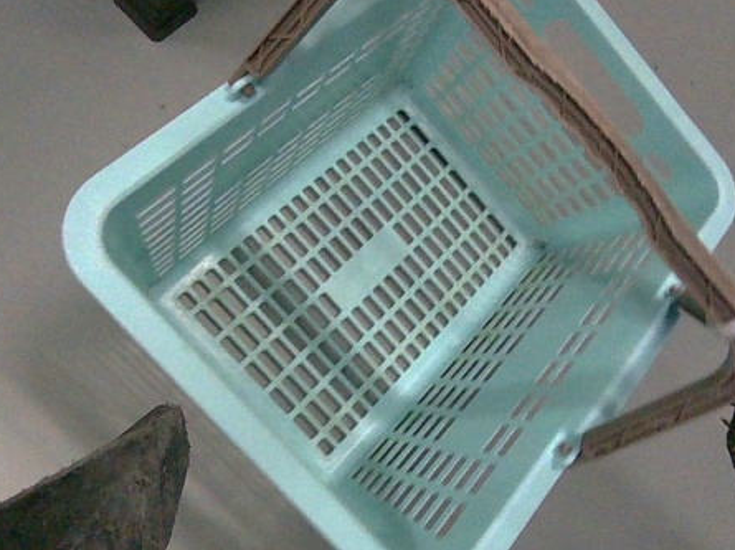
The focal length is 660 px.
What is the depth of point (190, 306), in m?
0.496
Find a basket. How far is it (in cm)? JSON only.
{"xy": [370, 250], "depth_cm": 55.7}
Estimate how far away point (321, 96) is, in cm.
43.4
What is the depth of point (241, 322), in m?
0.503
